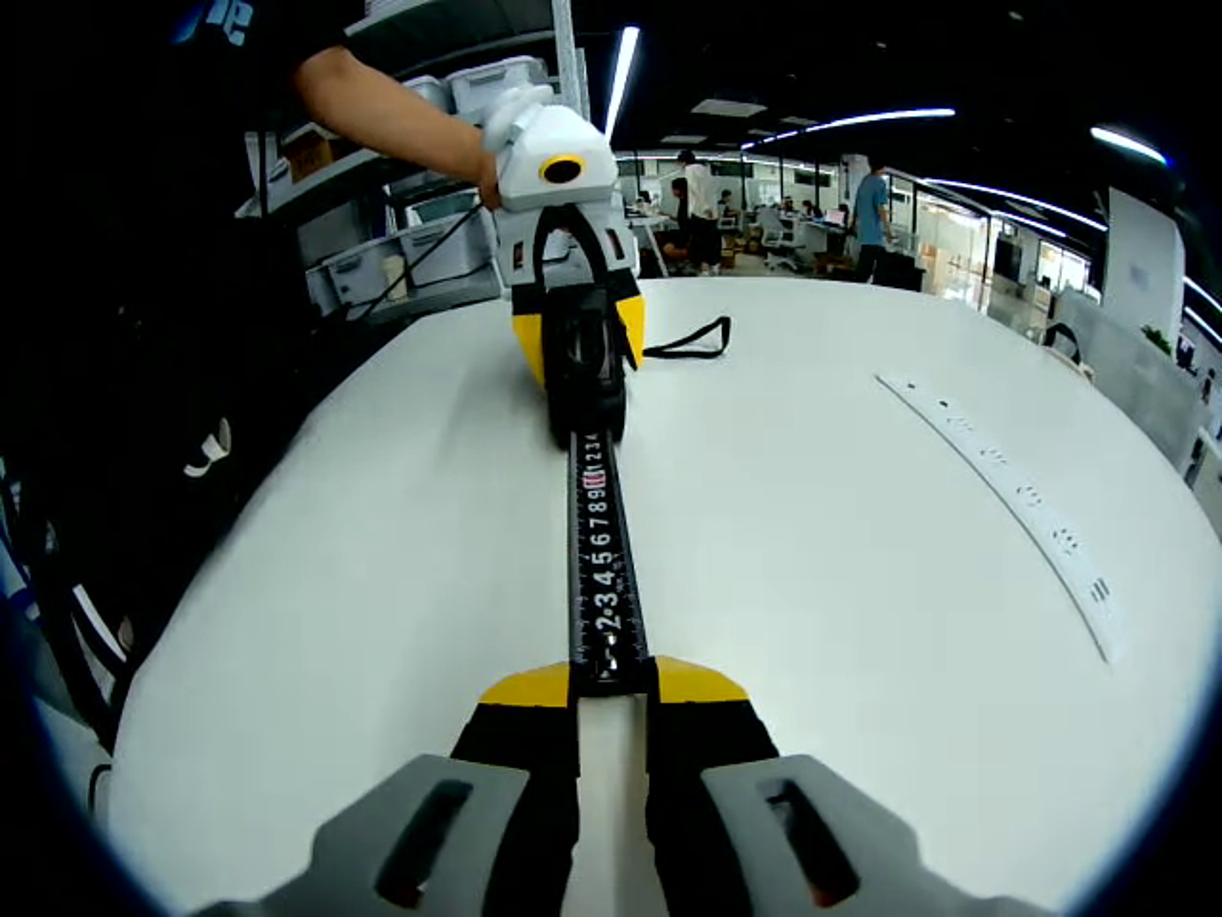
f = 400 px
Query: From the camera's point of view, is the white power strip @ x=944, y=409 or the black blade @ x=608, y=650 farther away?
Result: The white power strip
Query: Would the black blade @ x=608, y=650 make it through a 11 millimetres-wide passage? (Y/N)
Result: N
